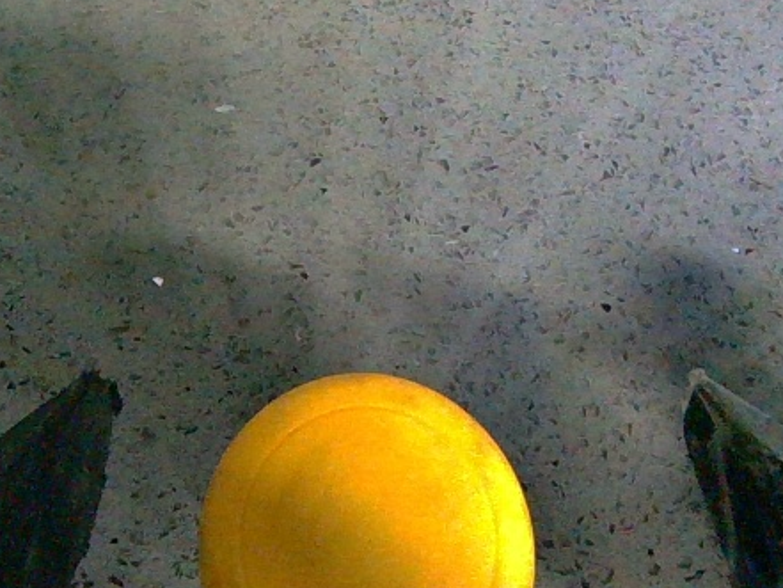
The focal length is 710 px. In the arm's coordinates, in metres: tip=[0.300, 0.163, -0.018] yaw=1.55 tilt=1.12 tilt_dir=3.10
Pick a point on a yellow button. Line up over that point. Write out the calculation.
Yellow button: at (368, 526)
Going straight down, the gripper lands at: (389, 399)
Offset right in the image ≈ -0.006 m
Offset up in the image ≈ -0.022 m
Image right, in the arm's axes = (cos(yaw), sin(yaw)) = (cos(1.55), sin(1.55)) = (0.021, 1.000)
Image up, in the arm's axes = (-sin(yaw), cos(yaw)) = (-1.000, 0.021)
Move = offset right · image right + offset up · image up = -0.006 · (0.021, 1.000) + (-0.022) · (-1.000, 0.021) = (0.022, -0.006) m
Target = tip + move = (0.300, 0.163) + (0.022, -0.006) = (0.322, 0.157) m
Distance to move = √(0.022² + (-0.006)²) = 0.023 m
Lined up to begin with (within 0.02 m)? 0.023 ≥ 0.02, so no
